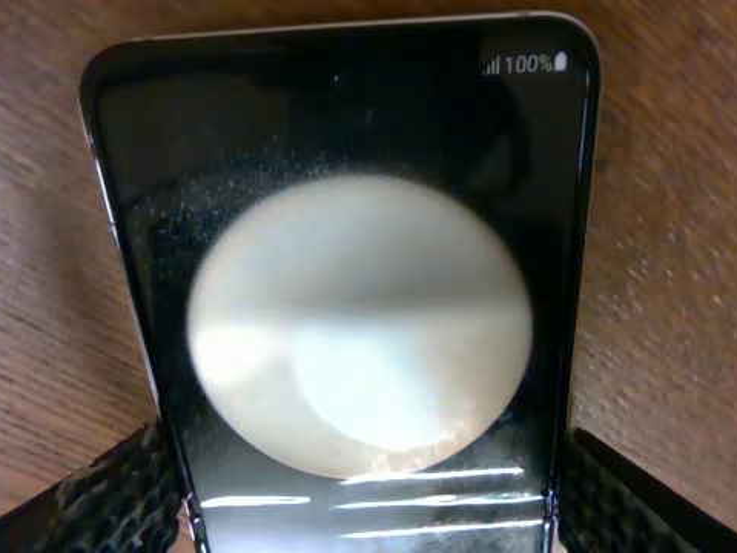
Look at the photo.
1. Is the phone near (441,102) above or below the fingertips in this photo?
above
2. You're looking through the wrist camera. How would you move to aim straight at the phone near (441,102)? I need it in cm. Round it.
right 1 cm and up 6 cm
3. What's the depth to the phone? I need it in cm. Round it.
7 cm
